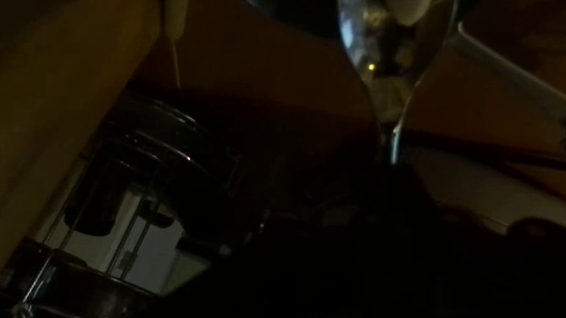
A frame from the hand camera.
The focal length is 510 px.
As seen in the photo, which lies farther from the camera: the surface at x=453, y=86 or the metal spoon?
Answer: surface at x=453, y=86
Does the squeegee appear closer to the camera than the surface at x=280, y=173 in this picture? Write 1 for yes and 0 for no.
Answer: no squeegee in view
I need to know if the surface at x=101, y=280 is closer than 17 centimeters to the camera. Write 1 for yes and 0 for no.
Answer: 0
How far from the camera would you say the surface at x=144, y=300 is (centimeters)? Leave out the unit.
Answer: 37
